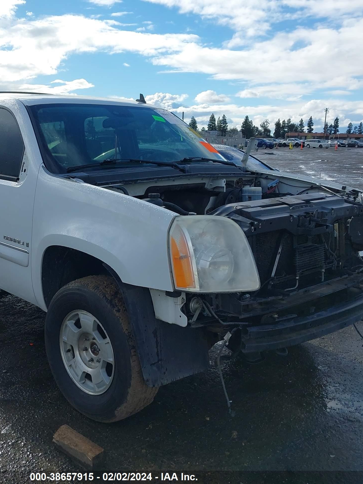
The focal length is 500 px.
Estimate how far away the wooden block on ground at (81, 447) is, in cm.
276.6
